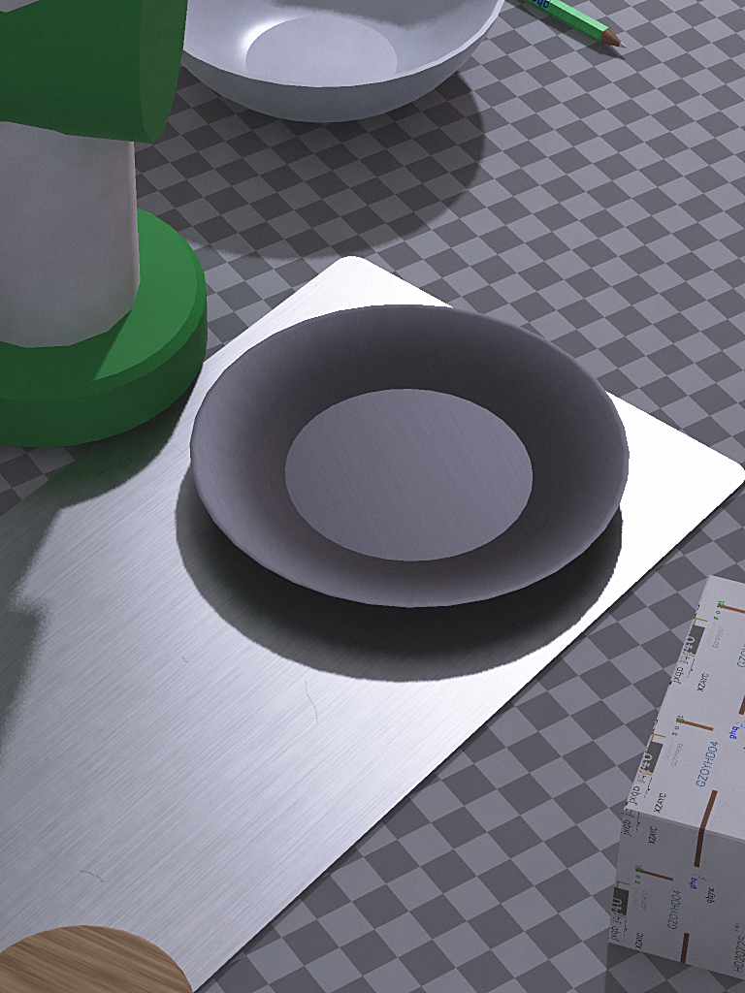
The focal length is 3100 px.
Q: Estimate the distance that separates the surface at [511, 263] and the surface at [534, 548]. In feet, please.
A: About 0.7 ft apart.
Q: Estimate the distance that separates the plate at pixel [409, 455] and the surface at [1, 175]. In feet, please.
A: About 0.7 ft apart.
Q: Estimate the distance that separates the surface at [505, 543] and the surface at [706, 701]. In feet, please.
A: About 0.6 ft apart.
Q: Estimate the distance that separates the surface at [299, 505] and the surface at [281, 53]. In feet, please.
A: About 1.1 ft apart.
Q: Please report the distance between the lens and the plate at pixel [409, 455]. In feet, please.
A: Depth: 4.4 ft.
